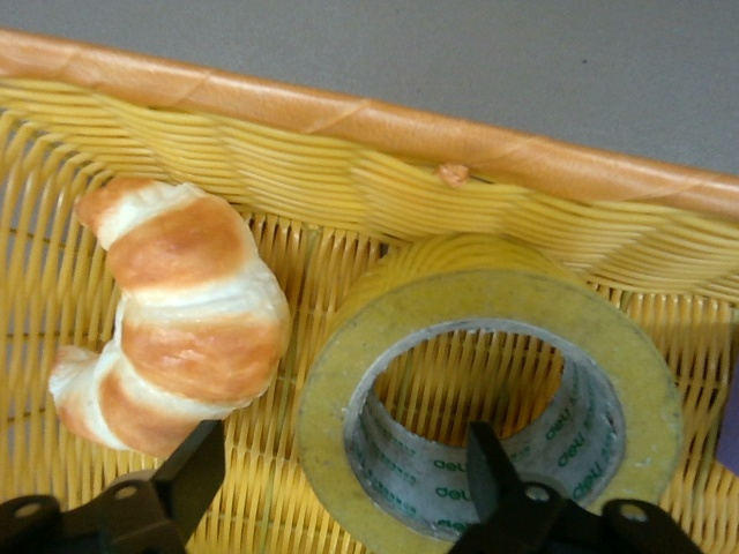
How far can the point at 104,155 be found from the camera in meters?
0.153

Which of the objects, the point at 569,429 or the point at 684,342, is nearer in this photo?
the point at 569,429

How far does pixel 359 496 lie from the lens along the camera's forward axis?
5.49 inches

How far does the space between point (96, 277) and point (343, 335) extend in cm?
11.5

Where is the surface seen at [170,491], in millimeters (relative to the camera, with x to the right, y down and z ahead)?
(-53, 54, 115)

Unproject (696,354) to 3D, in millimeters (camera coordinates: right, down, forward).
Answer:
(136, 31, 186)

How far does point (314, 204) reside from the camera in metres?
0.160

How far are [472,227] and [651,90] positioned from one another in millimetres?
98

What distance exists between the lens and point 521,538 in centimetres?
8.6

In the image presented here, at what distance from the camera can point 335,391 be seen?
0.128 metres

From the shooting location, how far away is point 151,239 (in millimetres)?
137

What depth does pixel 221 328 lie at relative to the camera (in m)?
0.138

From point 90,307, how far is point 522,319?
0.541 ft

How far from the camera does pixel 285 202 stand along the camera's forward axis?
16.2 cm

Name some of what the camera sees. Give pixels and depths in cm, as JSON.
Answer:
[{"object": "croissant", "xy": [185, 313], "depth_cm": 13.6}, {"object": "tape", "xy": [498, 297], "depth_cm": 12.1}]

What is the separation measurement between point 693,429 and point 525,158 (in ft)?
0.508

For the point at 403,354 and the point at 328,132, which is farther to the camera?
the point at 403,354

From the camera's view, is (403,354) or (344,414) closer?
(344,414)
